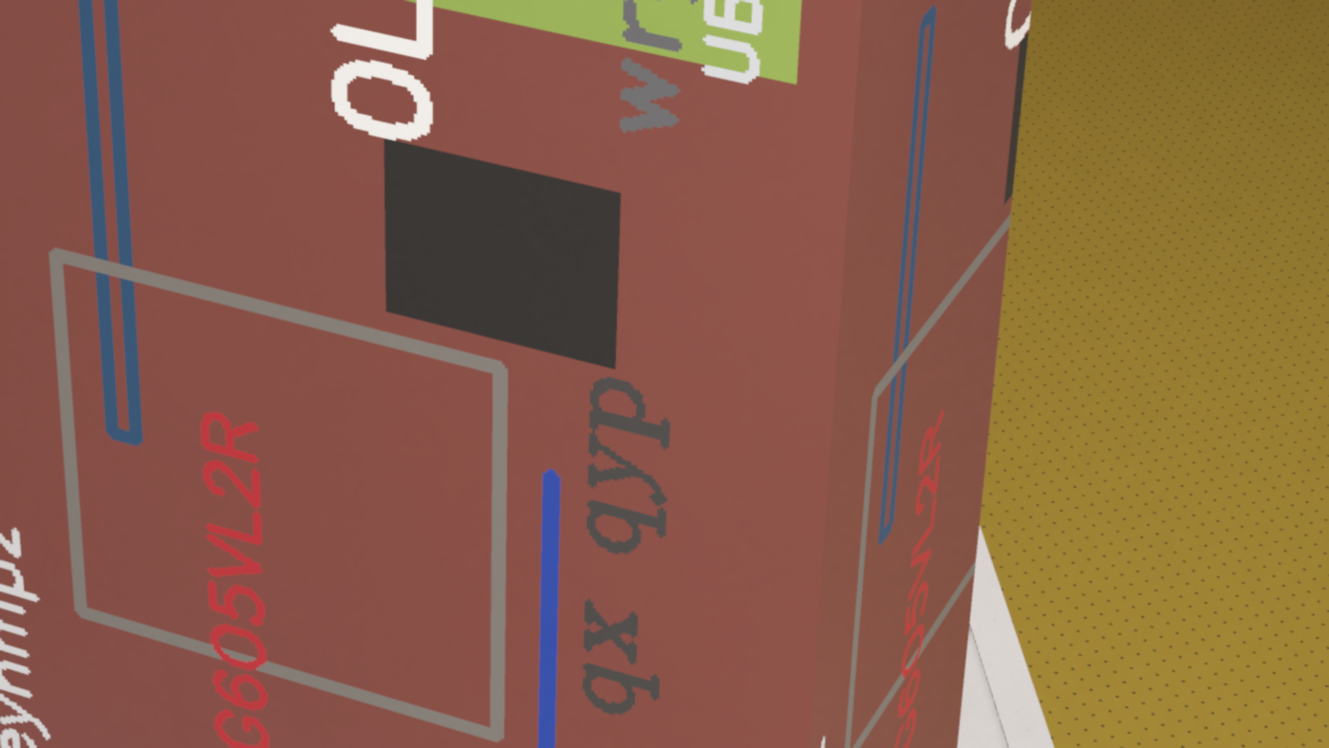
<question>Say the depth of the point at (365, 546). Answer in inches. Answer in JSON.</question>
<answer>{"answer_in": 15.1}</answer>
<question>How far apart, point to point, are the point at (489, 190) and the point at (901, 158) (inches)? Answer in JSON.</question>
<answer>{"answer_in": 1.8}</answer>
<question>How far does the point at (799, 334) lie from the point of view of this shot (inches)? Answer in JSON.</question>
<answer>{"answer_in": 13.5}</answer>
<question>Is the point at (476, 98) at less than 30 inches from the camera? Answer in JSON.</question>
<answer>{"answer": true}</answer>
